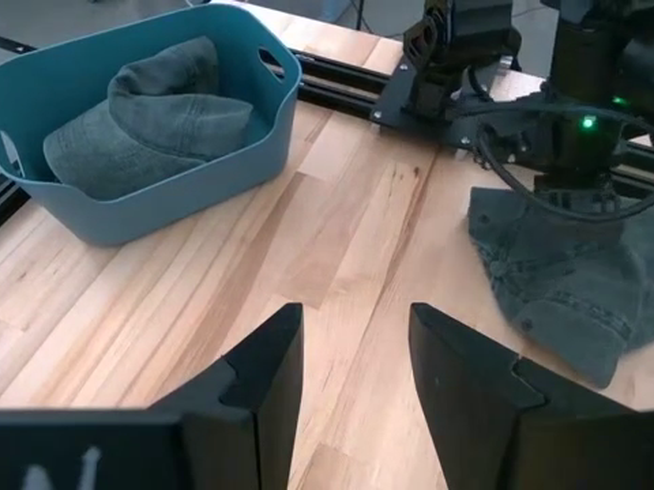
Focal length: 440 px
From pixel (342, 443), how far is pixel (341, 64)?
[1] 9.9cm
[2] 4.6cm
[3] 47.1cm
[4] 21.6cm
[3] 47.1cm
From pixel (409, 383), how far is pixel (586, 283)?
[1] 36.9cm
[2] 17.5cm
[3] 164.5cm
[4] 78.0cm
[2] 17.5cm
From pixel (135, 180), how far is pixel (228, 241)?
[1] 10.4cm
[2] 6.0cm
[1] 10.4cm
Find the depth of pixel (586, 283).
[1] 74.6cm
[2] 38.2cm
[2] 38.2cm
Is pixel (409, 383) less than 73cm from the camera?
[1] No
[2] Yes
[2] Yes
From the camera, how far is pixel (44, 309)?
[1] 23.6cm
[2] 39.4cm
[2] 39.4cm
